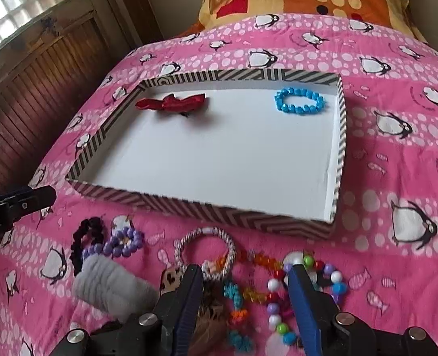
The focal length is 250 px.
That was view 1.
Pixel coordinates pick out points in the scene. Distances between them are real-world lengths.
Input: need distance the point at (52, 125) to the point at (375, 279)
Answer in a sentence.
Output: My estimate is 76 centimetres.
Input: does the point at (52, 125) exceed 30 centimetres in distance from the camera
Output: Yes
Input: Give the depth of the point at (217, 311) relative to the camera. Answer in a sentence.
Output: It's 16 centimetres away.
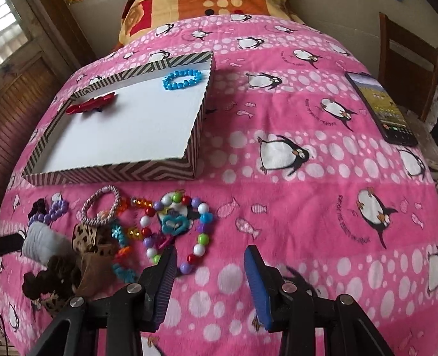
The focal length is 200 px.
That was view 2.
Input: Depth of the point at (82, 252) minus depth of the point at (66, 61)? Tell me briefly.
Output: Roughly -41 centimetres.
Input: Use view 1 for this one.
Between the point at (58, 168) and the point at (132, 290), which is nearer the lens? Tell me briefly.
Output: Closer: the point at (132, 290)
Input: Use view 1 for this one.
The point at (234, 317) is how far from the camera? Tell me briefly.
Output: About 17 centimetres from the camera.
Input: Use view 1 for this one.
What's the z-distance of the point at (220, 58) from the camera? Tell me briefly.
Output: Depth: 44 centimetres.
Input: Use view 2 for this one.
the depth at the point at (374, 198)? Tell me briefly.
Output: 15 centimetres, roughly.
